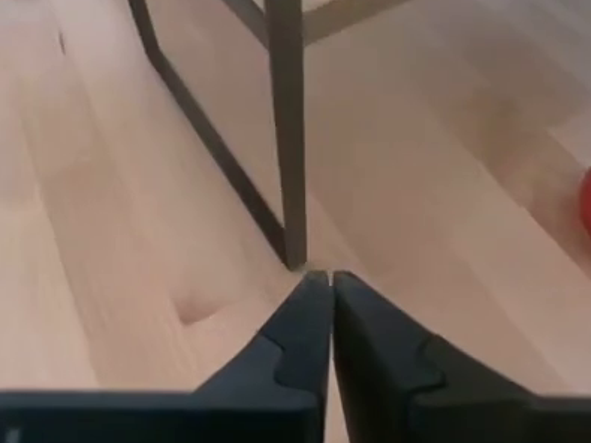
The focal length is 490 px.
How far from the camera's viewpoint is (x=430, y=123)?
298 millimetres

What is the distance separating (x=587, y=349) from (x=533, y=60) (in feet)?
0.635

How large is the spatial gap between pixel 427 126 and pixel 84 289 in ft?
0.711

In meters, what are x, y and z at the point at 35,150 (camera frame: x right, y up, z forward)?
(-0.166, 0.045, 0.302)

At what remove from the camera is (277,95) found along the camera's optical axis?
151 mm

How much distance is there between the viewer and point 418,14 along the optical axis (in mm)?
354

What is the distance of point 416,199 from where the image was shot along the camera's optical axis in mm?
270

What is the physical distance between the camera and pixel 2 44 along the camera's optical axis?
35.9 centimetres

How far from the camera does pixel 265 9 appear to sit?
0.415ft

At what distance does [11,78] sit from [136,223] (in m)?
0.170

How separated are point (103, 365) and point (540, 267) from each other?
0.219 m

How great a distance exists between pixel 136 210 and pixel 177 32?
0.513 feet

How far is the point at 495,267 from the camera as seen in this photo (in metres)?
0.247

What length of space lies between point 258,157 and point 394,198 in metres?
0.083

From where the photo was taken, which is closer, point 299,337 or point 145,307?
point 299,337

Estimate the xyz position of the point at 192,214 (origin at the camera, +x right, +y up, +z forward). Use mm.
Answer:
(-58, 4, 271)

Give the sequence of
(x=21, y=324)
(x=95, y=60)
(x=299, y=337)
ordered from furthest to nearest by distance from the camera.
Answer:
(x=95, y=60) > (x=21, y=324) > (x=299, y=337)

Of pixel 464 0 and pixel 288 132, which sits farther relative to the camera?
pixel 464 0

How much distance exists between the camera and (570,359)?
0.222 metres

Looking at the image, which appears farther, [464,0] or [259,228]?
[464,0]

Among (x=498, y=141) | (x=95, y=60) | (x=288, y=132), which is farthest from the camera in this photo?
(x=95, y=60)

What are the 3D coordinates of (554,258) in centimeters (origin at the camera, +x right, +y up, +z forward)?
(13.0, -1.8, 24.8)

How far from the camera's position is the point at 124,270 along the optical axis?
0.254 meters
